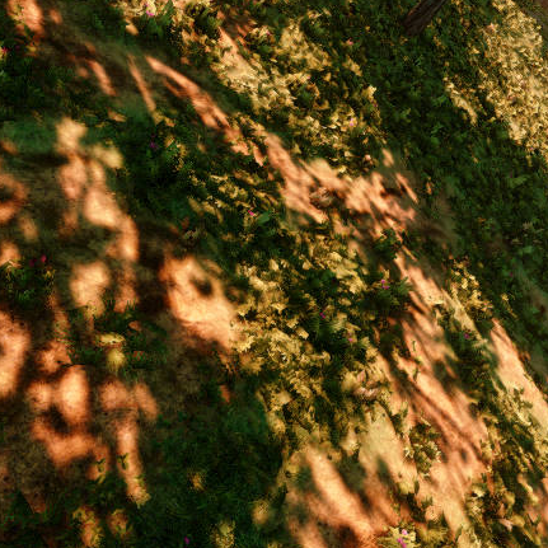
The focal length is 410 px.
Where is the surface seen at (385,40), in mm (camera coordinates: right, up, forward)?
(2934, 6321, 11532)

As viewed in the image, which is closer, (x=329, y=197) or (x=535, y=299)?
(x=329, y=197)

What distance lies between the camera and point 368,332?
6.22 m

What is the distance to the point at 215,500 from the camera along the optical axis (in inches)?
145

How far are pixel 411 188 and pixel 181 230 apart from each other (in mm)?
6480

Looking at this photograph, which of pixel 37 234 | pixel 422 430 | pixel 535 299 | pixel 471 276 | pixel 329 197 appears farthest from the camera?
pixel 535 299

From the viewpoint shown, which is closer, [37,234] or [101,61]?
[37,234]

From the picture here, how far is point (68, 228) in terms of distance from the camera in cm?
419

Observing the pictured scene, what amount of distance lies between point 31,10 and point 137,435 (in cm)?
594

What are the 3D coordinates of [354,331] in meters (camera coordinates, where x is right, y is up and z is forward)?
(1.07, -0.80, 5.82)

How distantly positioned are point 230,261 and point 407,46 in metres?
10.1

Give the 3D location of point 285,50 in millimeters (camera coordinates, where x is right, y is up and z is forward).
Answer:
(187, 4799, 8890)

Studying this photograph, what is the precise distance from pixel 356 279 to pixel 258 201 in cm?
200

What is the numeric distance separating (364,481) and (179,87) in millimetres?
6301

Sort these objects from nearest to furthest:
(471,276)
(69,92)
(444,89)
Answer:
(69,92)
(471,276)
(444,89)

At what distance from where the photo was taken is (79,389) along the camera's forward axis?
3499mm

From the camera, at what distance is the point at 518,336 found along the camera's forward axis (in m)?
9.15

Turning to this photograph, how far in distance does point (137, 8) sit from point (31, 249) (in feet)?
17.2

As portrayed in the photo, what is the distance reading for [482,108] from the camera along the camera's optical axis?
12.8 meters

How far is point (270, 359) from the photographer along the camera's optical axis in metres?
4.88

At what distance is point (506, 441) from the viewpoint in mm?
6739

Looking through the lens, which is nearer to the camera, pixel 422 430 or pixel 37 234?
pixel 37 234

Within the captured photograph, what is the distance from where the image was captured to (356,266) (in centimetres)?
686
